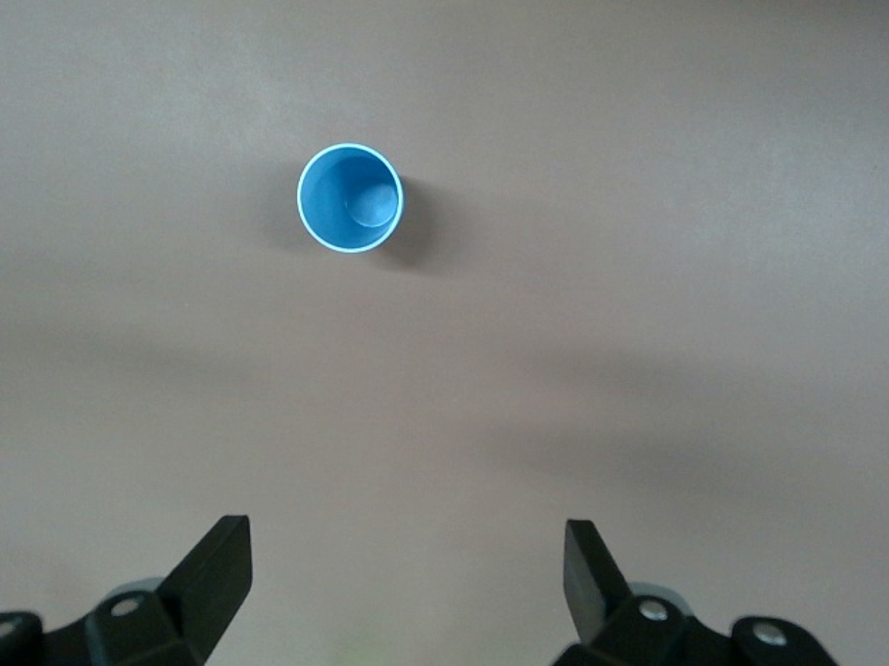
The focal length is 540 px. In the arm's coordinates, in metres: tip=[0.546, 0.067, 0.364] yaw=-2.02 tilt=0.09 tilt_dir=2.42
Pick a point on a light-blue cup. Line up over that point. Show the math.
Light-blue cup: pixel (350, 193)
Spot straight below the gripper: (441, 322)
Error right in the image ≈ -0.081 m
Error up in the image ≈ 0.122 m
Image right, in the arm's axes = (cos(yaw), sin(yaw)) = (cos(-2.02), sin(-2.02)) = (-0.434, -0.901)
Image up, in the arm's axes = (-sin(yaw), cos(yaw)) = (0.901, -0.434)
Move = error right · image right + error up · image up = -0.081 · (-0.434, -0.901) + 0.122 · (0.901, -0.434) = (0.145, 0.020) m
Target = tip + move = (0.546, 0.067) + (0.145, 0.020) = (0.691, 0.087) m
Length of the move = √(0.145² + 0.020²) = 0.146 m
Lined up already (within 0.02 m)? 0.146 ≥ 0.02, so no
